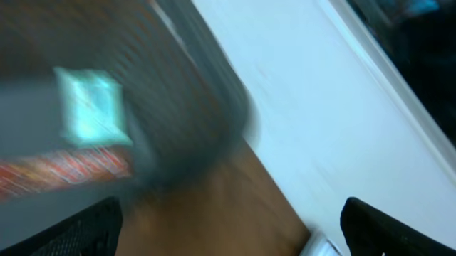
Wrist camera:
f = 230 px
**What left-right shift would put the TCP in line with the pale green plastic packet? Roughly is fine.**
9 inches left

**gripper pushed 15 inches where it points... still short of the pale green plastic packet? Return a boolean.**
False

